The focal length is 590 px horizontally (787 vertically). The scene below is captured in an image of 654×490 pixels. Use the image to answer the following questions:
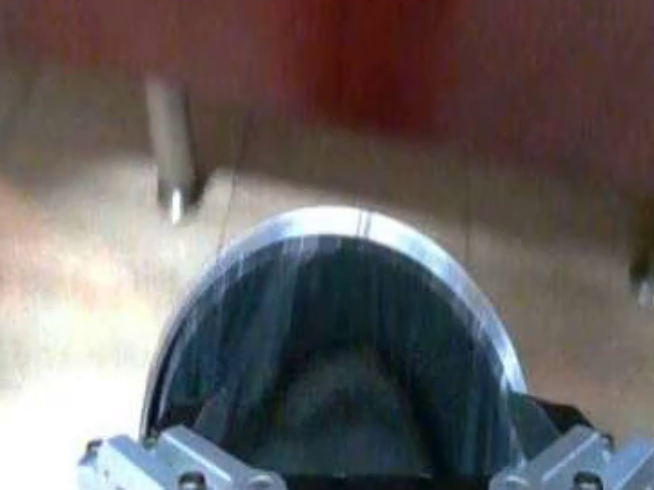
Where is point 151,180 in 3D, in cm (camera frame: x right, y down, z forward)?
(-22.7, -6.3, 76.9)

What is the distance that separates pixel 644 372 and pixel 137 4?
2.087 ft

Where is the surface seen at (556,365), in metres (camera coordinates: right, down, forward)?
(0.271, 0.107, 0.698)

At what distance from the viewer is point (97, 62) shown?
0.565 m

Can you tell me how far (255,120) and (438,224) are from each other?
0.275 metres

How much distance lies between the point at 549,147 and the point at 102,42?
0.428 metres

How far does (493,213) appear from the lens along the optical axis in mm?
791

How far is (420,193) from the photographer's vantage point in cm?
79.6

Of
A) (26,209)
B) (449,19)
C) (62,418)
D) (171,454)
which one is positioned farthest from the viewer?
(26,209)

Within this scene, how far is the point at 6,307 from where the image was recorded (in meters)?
0.673

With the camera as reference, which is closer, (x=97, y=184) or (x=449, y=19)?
(x=449, y=19)

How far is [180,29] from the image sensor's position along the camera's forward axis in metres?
0.528

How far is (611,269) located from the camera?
2.513 feet

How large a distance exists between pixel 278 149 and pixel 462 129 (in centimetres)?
31.7

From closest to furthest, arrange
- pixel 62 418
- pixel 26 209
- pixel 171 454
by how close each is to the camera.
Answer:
1. pixel 171 454
2. pixel 62 418
3. pixel 26 209

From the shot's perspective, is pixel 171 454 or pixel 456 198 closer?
pixel 171 454

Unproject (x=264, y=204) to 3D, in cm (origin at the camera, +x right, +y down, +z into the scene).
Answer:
(-8.1, -4.0, 76.8)

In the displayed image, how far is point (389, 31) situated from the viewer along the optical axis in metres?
0.499

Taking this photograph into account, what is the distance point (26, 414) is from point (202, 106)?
37.3 cm

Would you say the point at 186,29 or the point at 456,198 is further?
the point at 456,198

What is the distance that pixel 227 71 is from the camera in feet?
1.810

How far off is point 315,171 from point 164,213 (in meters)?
0.200

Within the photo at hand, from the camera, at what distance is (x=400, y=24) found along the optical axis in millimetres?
494
